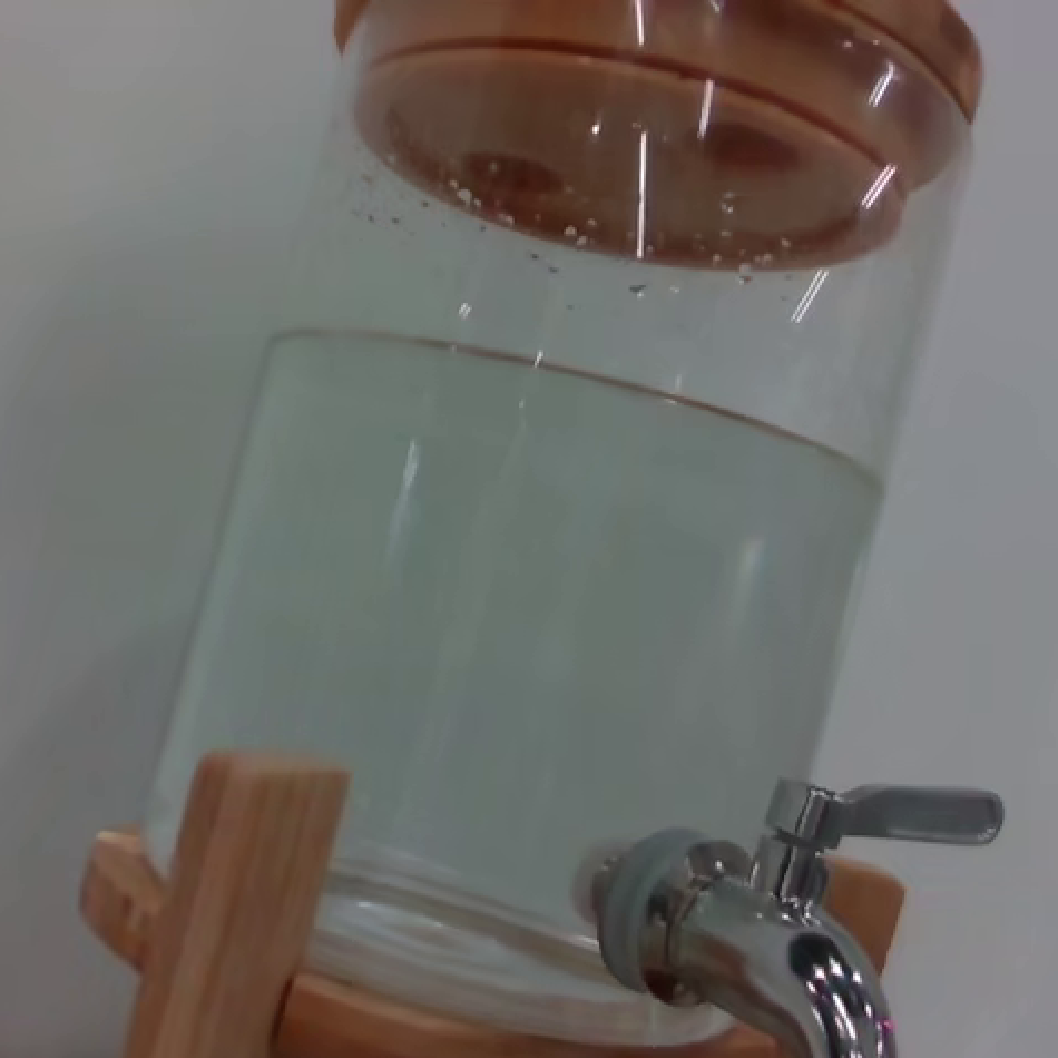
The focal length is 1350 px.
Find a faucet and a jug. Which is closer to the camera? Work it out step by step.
Faucet: at (702, 923), depth ≈ 25.1 cm
Jug: at (624, 243), depth ≈ 28.3 cm
Depths: 25.1 < 28.3
Closer: faucet
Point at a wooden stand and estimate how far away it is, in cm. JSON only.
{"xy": [217, 934], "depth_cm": 23.6}
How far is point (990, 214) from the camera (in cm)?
57.3
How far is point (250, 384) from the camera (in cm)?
44.2
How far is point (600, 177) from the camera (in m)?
0.280
